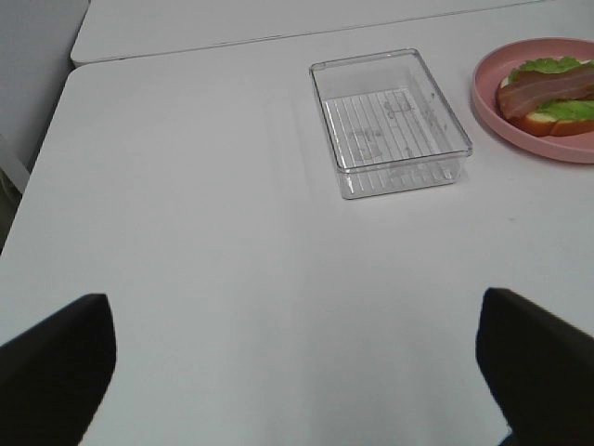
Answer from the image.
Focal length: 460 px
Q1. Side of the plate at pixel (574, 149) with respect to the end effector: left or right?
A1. Right.

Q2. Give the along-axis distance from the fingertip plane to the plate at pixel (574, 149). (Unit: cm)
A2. 34.6 cm along the approach axis.

